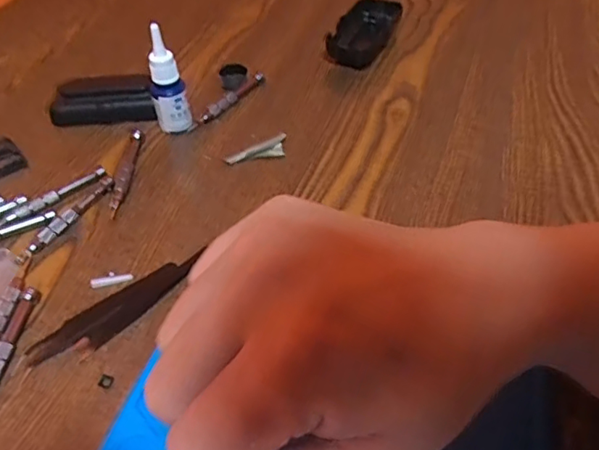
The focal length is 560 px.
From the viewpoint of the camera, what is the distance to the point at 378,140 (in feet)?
1.595

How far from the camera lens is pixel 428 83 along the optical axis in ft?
1.751

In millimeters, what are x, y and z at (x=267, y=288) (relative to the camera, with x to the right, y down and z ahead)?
(-9, 18, 157)

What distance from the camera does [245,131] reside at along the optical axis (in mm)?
507

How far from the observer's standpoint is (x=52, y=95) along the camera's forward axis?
1.745ft

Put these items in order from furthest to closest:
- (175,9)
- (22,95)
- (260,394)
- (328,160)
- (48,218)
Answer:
(175,9) → (22,95) → (328,160) → (48,218) → (260,394)

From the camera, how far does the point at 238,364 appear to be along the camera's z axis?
14.9 cm

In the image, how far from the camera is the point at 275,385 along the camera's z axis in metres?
0.142

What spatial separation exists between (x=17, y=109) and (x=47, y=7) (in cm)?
22.6

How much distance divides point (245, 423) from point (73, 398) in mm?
225

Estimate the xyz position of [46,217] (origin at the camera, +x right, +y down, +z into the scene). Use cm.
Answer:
(-19.2, -0.6, 42.6)

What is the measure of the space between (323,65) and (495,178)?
0.734 ft

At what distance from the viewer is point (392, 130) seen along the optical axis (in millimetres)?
499

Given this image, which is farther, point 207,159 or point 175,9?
point 175,9

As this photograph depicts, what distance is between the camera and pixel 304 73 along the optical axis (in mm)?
575

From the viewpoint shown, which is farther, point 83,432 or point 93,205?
point 93,205

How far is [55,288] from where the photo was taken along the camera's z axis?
384mm

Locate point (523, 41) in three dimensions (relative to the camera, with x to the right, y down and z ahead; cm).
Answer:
(23.7, -19.4, 59.4)

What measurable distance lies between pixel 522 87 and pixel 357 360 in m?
0.461

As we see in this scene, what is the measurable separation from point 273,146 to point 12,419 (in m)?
0.275

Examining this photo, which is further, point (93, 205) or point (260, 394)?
point (93, 205)

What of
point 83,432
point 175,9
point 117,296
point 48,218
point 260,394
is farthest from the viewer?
point 175,9

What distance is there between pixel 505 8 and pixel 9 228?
671 millimetres
